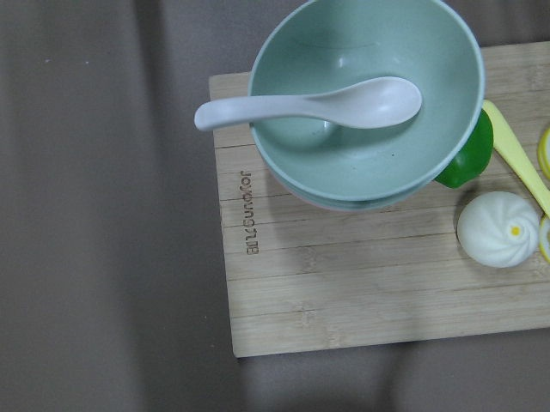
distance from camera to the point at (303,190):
23 centimetres
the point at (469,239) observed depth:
31 centimetres
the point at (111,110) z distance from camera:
35 centimetres
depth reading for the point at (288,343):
33 centimetres
